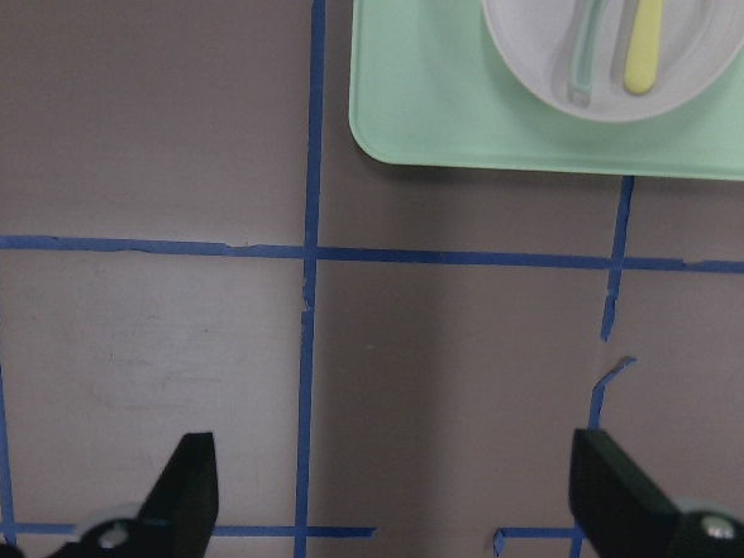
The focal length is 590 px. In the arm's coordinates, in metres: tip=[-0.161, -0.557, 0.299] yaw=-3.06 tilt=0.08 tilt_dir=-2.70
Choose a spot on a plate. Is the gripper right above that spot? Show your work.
Plate: at (532, 31)
Spot straight below the gripper: (344, 282)
Error right in the picture ≈ 0.138 m
Error up in the picture ≈ 0.180 m
Picture right, in the arm's axes = (cos(yaw), sin(yaw)) = (cos(-3.06), sin(-3.06)) = (-0.997, -0.082)
Picture up, in the arm's axes = (-sin(yaw), cos(yaw)) = (0.082, -0.997)
Move = error right × picture right + error up × picture up = 0.138 × (-0.997, -0.082) + 0.180 × (0.082, -0.997) = (-0.123, -0.191) m
New position = tip + move = (-0.161, -0.557) + (-0.123, -0.191) = (-0.284, -0.748) m
Distance to move = √((-0.123)² + (-0.191)²) = 0.227 m
Lined up (within 0.02 m)? 0.227 ≥ 0.02, so no
